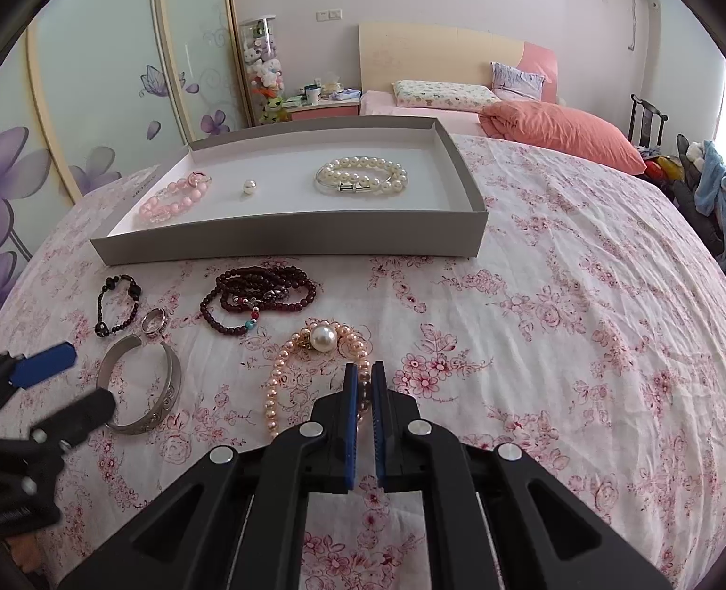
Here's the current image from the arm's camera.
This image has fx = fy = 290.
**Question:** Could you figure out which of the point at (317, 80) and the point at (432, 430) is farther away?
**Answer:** the point at (317, 80)

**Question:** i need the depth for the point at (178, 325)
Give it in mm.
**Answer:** 151 millimeters

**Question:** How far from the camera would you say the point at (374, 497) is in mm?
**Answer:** 93 millimeters

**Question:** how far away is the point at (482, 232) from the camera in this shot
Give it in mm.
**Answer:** 156 millimeters

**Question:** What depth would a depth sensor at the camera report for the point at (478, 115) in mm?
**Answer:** 1195 millimeters

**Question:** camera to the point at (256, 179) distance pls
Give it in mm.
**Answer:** 259 millimeters

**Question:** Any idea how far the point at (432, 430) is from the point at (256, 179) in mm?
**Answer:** 271 millimeters

